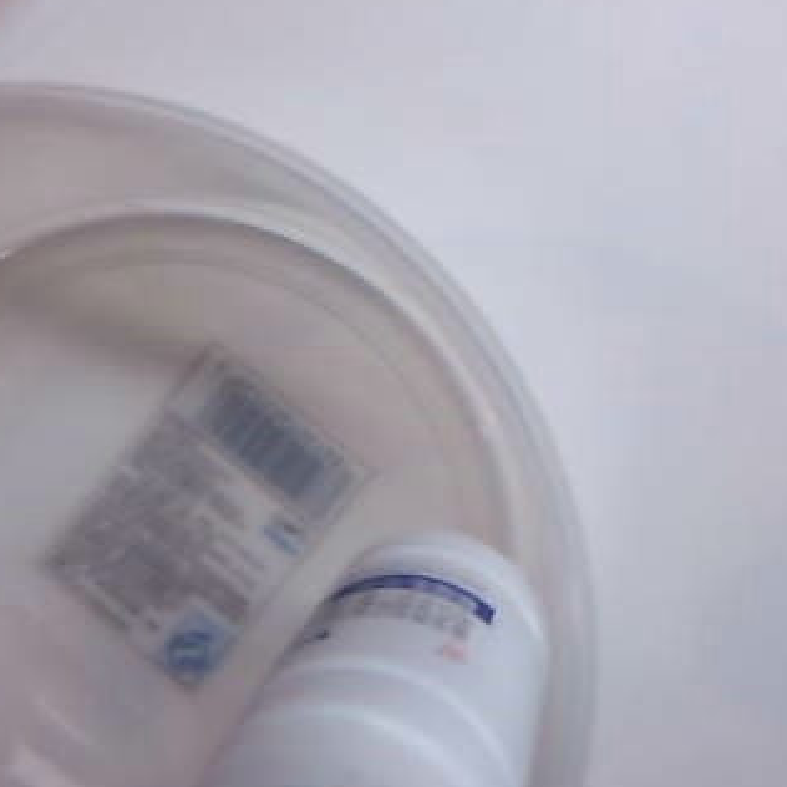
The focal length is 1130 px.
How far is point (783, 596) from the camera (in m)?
0.228
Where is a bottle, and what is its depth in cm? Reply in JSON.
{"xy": [382, 743], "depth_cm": 10.8}
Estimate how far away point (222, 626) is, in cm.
23.2
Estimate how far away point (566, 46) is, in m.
0.224
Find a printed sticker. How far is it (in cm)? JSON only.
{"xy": [207, 514], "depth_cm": 23.1}
